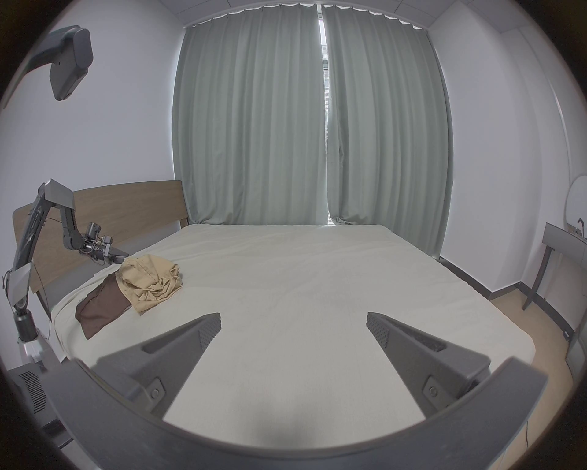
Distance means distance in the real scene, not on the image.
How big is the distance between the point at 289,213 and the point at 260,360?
1.270 m

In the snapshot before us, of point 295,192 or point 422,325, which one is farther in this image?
point 295,192

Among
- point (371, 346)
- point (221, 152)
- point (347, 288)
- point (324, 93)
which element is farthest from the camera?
point (221, 152)

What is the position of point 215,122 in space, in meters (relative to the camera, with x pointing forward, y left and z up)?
(1.188, 0.723, 1.049)

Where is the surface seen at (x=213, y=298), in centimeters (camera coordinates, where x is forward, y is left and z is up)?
(50.6, 28.5, -22.3)

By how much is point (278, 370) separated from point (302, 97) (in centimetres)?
170.7

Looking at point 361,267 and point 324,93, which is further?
point 324,93

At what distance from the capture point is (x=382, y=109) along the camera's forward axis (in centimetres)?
106.8

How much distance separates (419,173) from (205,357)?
6.210ft

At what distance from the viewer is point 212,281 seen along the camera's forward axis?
1.958ft

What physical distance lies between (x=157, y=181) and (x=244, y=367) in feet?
4.980

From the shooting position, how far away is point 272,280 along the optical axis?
617 millimetres

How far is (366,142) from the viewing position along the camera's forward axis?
117.2 cm

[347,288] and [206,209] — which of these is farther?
[206,209]

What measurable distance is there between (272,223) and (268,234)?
337mm

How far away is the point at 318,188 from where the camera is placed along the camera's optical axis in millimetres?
1357

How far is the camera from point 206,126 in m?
1.209

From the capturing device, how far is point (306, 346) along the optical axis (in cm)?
33.9

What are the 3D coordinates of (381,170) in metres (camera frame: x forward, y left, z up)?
(1.286, -0.813, 0.600)

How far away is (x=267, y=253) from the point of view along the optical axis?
2.845ft

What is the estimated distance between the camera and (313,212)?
1441mm

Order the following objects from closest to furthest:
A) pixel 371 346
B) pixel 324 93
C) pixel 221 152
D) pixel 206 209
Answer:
pixel 371 346
pixel 324 93
pixel 221 152
pixel 206 209

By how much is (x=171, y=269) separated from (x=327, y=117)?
1.548 metres
